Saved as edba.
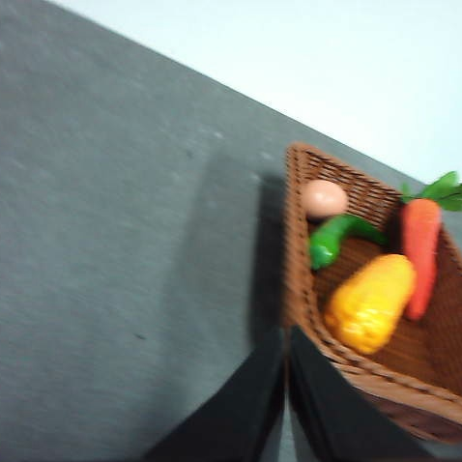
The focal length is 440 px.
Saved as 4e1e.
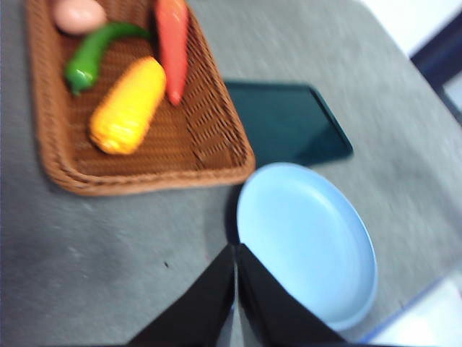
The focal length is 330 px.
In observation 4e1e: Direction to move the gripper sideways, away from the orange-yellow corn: right.
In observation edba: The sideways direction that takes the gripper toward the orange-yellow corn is right.
